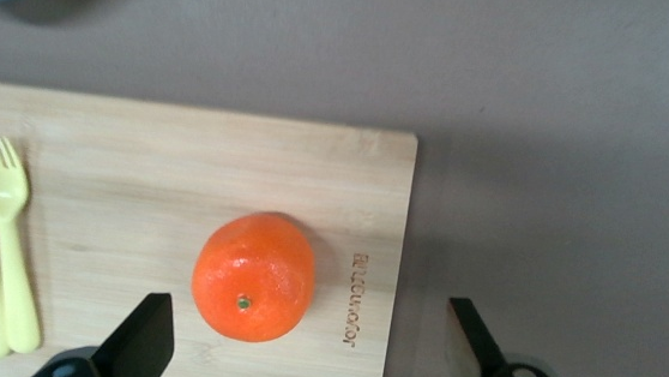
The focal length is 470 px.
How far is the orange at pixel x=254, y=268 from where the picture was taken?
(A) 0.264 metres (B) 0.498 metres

A

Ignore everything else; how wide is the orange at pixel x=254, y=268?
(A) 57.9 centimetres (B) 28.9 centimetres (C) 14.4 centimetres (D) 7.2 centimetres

D

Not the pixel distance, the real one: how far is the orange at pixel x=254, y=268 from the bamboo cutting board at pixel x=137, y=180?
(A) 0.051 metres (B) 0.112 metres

B

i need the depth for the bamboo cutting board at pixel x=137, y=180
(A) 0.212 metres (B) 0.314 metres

B

